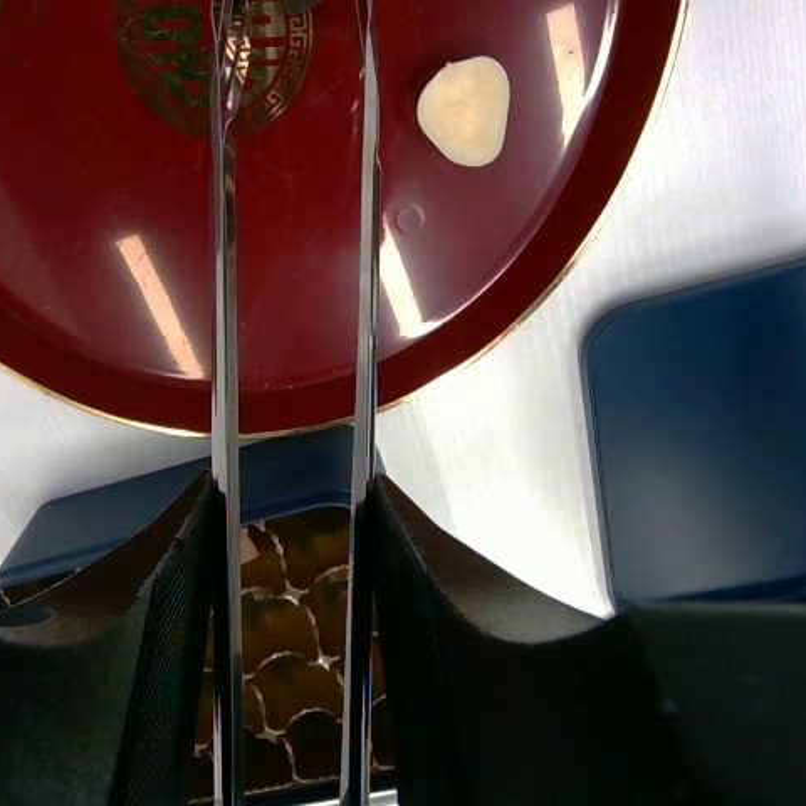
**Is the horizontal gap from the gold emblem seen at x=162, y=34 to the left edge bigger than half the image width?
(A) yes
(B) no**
(B)

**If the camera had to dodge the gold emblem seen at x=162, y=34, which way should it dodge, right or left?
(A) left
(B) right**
(B)

